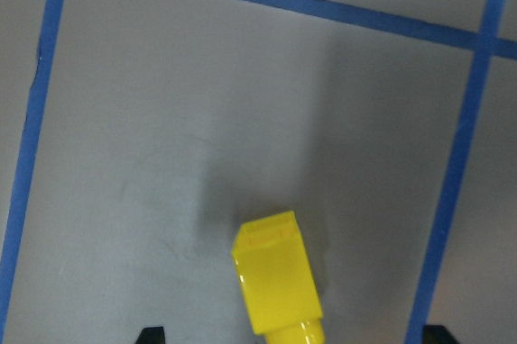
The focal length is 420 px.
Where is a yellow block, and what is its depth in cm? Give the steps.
Pixel: (270, 255)
Edges: (245, 300), (313, 282)
Size in the image = sqrt((313 - 245)**2 + (300 - 282)**2) = 70 px
Real size ~ 3.1 cm
Distance from the camera = focal length * real size / size in the image = 420 * 3.1 / 70 = 18.6 cm
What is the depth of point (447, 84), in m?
0.230
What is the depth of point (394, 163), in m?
0.235
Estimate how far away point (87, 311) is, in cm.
25.0
